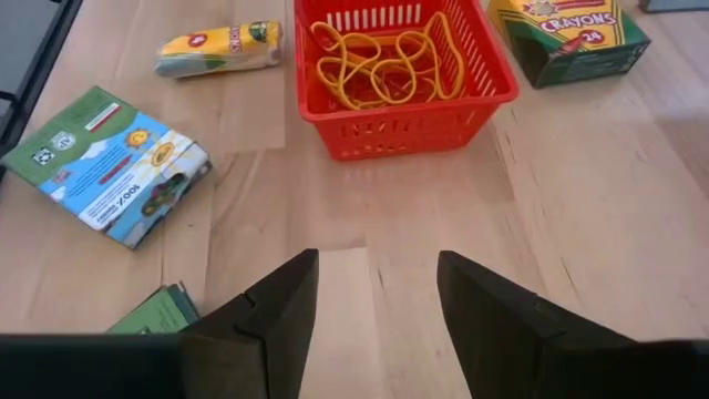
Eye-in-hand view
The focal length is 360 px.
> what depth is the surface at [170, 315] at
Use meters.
0.167 meters
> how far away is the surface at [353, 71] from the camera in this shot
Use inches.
9.7 inches
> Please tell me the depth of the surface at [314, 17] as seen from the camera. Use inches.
10.4 inches
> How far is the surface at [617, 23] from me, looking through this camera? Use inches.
10.0 inches
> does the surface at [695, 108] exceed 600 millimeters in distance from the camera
no
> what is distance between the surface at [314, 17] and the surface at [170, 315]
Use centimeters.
21.9 centimeters
